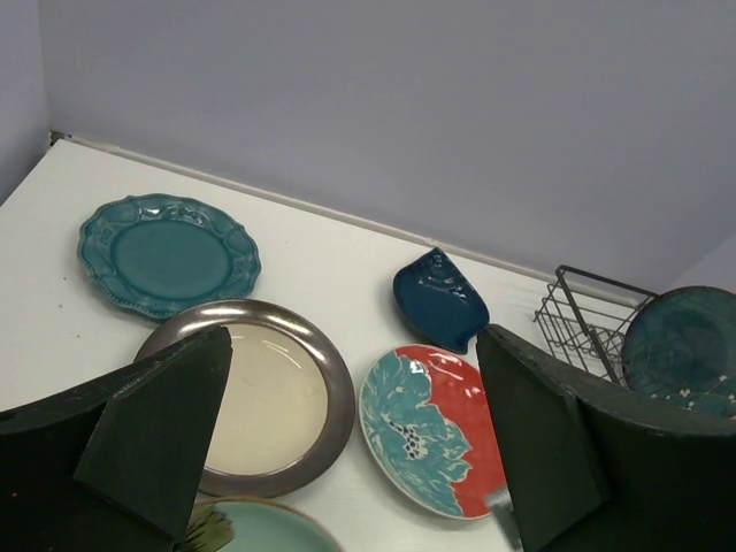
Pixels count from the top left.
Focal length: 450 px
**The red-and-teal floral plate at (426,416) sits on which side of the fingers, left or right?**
right

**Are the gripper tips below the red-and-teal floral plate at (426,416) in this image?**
no

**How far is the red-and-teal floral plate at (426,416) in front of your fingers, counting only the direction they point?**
5.3 in

